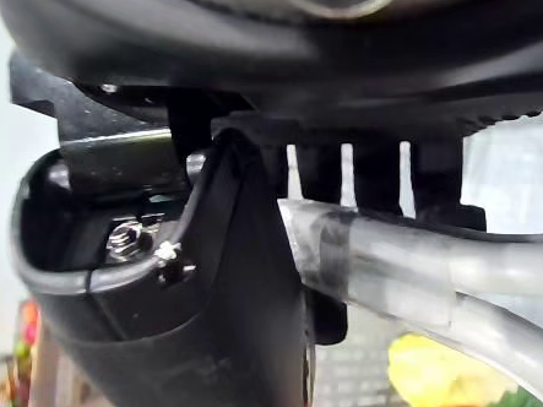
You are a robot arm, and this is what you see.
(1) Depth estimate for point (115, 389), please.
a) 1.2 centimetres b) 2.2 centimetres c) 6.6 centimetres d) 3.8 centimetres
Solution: c
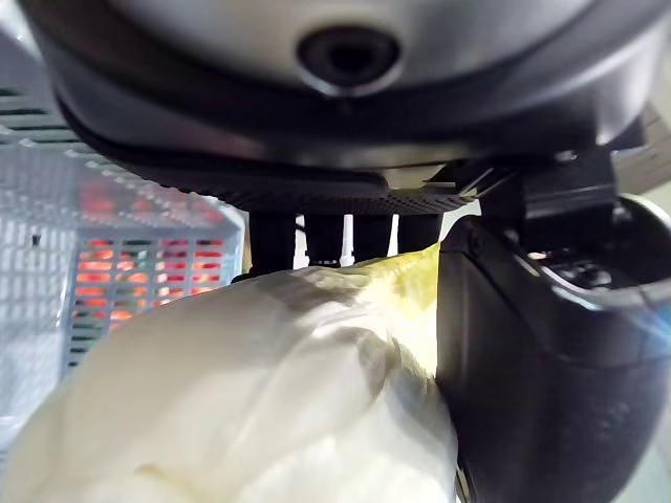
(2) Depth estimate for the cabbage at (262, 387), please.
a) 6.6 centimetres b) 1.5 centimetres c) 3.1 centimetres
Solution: a
